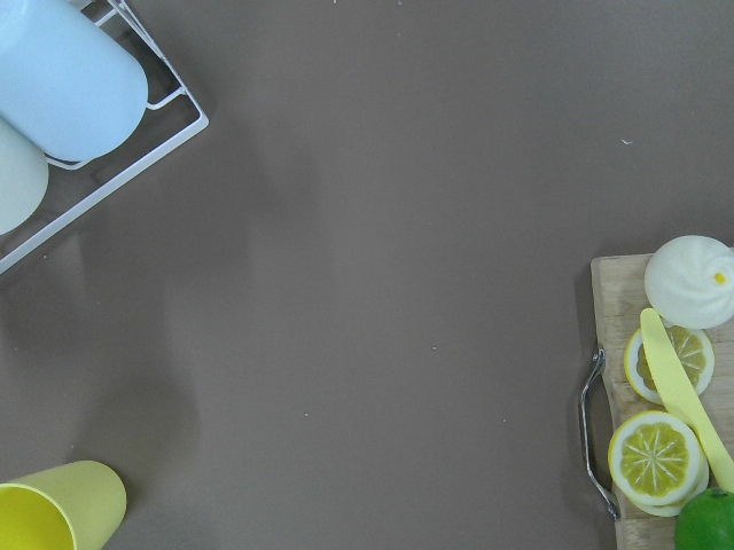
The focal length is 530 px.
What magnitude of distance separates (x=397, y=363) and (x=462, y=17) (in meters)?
0.254

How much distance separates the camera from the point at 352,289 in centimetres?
37.7

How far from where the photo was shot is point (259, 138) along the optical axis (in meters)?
0.385

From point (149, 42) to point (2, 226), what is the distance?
169 mm

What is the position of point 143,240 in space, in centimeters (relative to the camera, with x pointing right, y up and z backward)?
(-16.1, 2.7, -38.4)

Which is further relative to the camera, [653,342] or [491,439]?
[491,439]

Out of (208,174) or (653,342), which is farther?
(208,174)

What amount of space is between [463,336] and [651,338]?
12.0cm

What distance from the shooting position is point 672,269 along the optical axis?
0.327 m

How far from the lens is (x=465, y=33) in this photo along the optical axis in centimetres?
38.6

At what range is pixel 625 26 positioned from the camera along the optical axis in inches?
15.08

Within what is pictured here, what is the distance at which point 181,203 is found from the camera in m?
0.385

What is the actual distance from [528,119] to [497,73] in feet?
0.131

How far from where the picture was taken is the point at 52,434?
37.8 cm

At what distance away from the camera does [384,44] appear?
0.387 meters

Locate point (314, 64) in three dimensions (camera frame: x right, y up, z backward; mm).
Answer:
(-38, 155, -387)

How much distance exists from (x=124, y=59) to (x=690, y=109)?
374 millimetres

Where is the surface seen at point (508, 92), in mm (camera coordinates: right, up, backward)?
(101, 133, -382)

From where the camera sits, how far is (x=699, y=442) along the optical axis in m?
0.340

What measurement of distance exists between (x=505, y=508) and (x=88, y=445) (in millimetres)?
294
